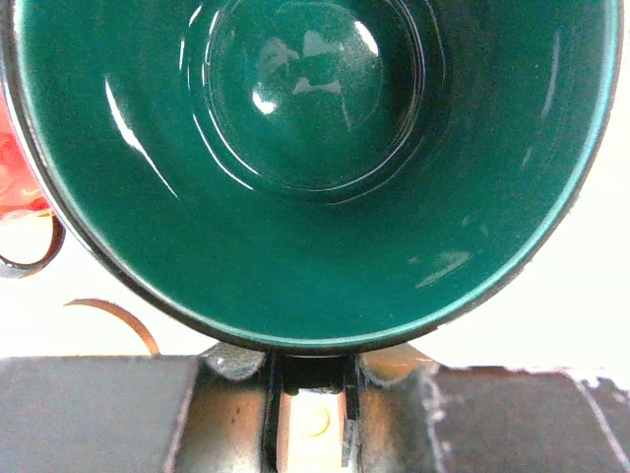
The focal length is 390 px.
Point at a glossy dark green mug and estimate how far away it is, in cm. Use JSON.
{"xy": [320, 176], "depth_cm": 15.2}
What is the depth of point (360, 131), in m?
0.149
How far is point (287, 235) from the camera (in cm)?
12.5
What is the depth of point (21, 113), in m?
0.072
